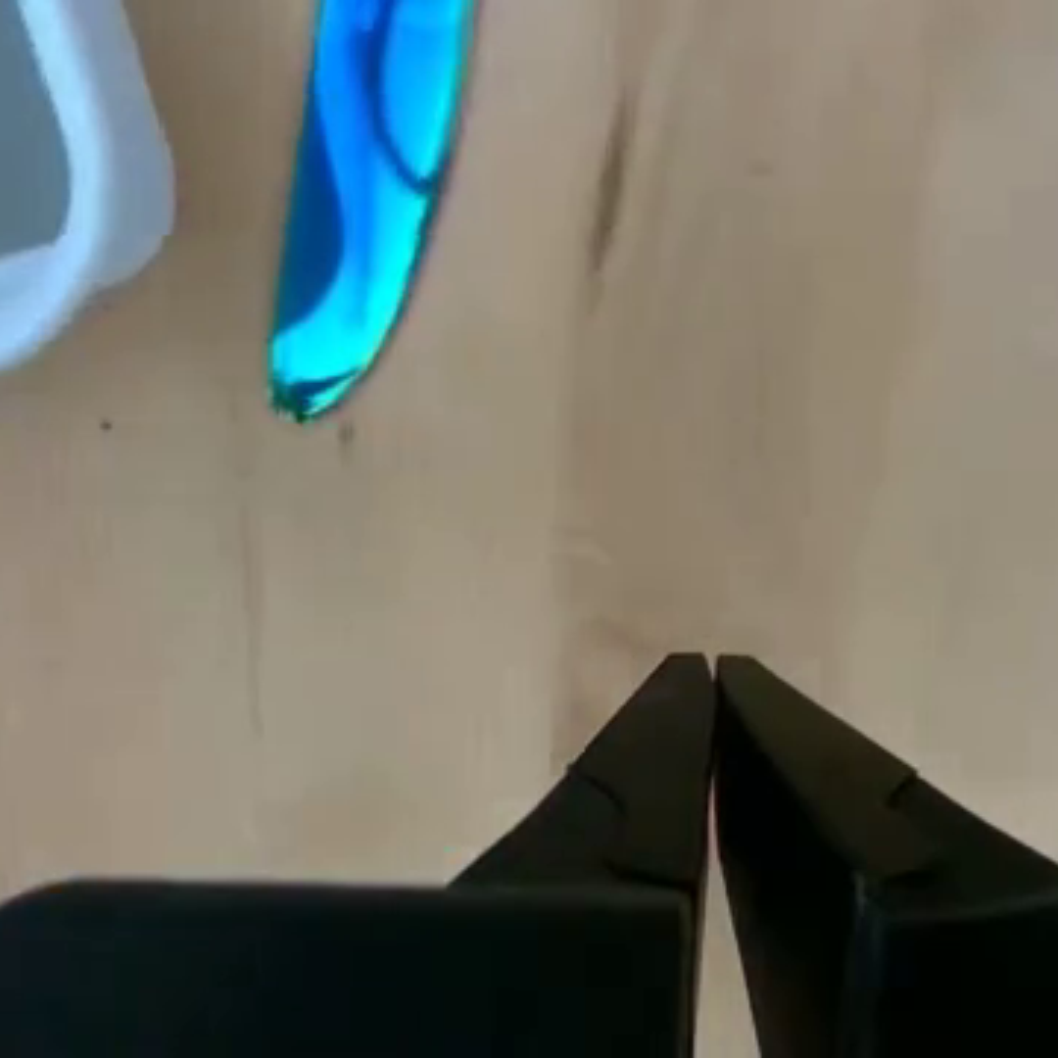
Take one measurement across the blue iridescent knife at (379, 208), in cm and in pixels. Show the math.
Physical size ≈ 2.0 cm
Opposite edges: (293, 195), (432, 217)
Apparent size = √((432 − 293)² + (217 − 195)²) = 141 px
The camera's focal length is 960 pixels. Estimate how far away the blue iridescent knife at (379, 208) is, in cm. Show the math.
Distance = focal length × physical size / apparent size = 960 × 2.0 / 141 = 13.6 cm
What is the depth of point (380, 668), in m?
0.16
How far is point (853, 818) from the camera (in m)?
0.07
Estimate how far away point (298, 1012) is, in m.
0.04
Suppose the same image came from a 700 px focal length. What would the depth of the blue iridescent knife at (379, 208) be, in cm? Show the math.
Distance = focal length × physical size / apparent size = 700 × 2.0 / 141 = 9.9 cm
